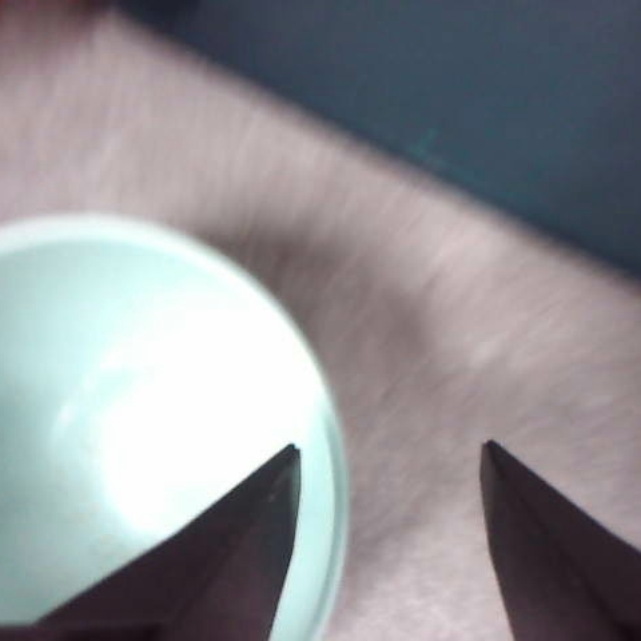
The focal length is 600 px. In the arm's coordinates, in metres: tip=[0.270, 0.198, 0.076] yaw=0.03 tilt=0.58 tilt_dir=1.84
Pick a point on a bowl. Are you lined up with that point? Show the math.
Bowl: at (132, 374)
Going straight down, the gripper lands at: (417, 455)
Gap right in the image ~ -0.085 m
Gap up in the image ~ 0.023 m
Image right, in the arm's axes = (cos(yaw), sin(yaw)) = (cos(0.03), sin(0.03)) = (1.000, 0.030)
Image up, in the arm's axes = (-sin(yaw), cos(yaw)) = (-0.030, 1.000)
Move = gap right * image right + gap up * image up = -0.085 * (1.000, 0.030) + 0.023 * (-0.030, 1.000) = (-0.086, 0.020) m
Target = tip + move = (0.270, 0.198) + (-0.086, 0.020) = (0.184, 0.218) m
Length of the move = sqrt((-0.086)**2 + 0.020**2) = 0.088 m
Lined up (within 0.02 m)? 0.088 >= 0.02, so no
